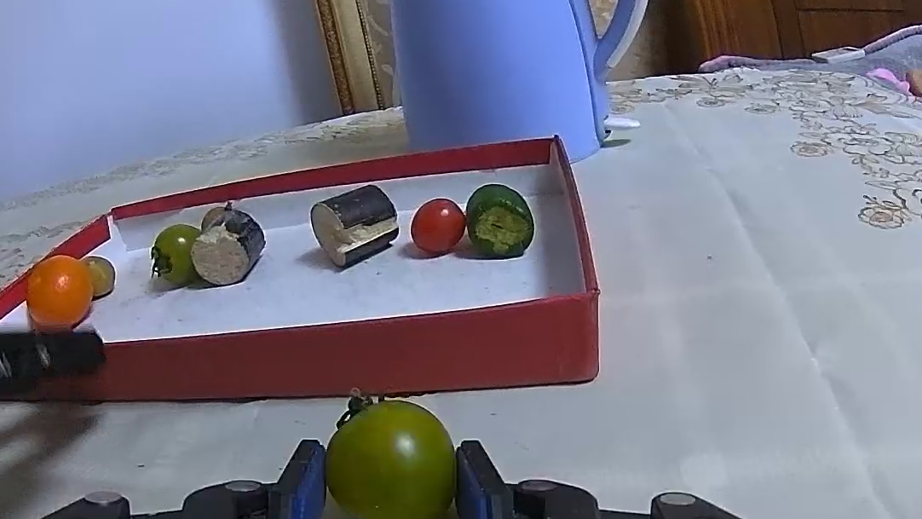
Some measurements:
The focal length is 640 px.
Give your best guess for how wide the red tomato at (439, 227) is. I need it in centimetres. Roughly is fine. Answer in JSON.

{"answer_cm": 3}

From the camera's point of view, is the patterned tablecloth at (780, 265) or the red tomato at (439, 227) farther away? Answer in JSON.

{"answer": "red tomato"}

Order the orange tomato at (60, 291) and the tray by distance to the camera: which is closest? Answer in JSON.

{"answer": "tray"}

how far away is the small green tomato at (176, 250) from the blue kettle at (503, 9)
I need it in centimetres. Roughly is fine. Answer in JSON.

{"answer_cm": 26}

